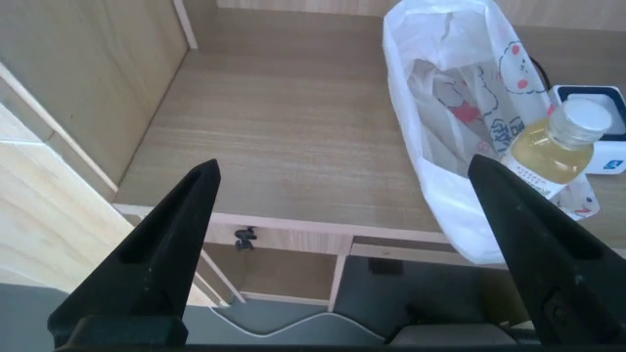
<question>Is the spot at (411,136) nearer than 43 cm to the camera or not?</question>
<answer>Yes.</answer>
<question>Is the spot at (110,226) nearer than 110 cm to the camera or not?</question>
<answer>Yes.</answer>
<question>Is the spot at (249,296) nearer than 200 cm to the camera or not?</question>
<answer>Yes.</answer>
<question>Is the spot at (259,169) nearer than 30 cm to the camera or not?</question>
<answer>No.</answer>
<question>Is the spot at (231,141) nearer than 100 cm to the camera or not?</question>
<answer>Yes.</answer>
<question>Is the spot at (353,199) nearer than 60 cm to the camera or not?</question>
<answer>Yes.</answer>
